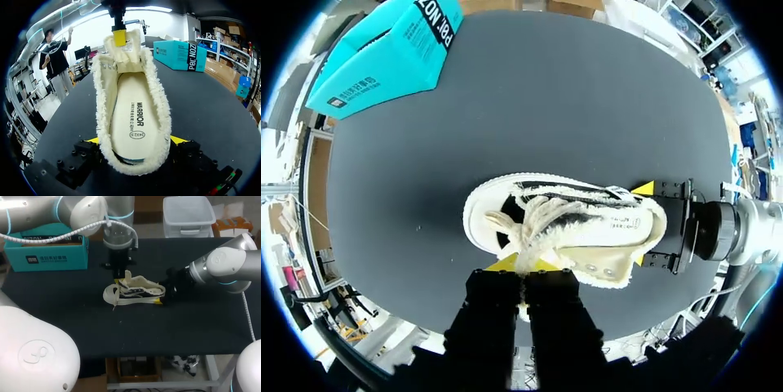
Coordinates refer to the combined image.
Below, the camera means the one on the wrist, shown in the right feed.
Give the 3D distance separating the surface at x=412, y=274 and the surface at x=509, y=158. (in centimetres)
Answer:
25.3 cm
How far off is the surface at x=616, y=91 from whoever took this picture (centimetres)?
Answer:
21.9 cm
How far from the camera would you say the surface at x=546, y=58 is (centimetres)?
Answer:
22.1 cm
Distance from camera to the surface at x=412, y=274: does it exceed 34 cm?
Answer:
No
